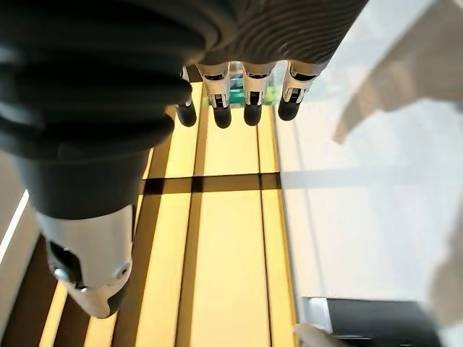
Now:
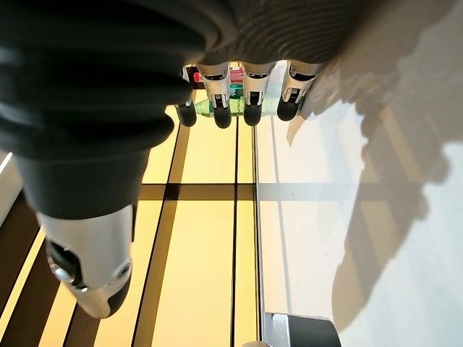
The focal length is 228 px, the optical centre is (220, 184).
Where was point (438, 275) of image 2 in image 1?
out of view
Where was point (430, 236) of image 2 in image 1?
out of view
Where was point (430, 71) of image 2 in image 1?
out of view
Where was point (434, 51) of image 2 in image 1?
out of view
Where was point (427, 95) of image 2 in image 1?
out of view
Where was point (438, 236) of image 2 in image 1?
out of view
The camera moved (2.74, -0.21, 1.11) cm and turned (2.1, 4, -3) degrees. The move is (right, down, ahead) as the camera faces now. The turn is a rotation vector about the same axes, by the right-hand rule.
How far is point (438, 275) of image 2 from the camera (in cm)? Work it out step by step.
Same point in image 1: out of view, so can't triangulate
Depth ~ 6.6 cm
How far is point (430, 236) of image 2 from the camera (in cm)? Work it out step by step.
Same point in image 1: out of view, so can't triangulate
Depth ~ 6.7 cm
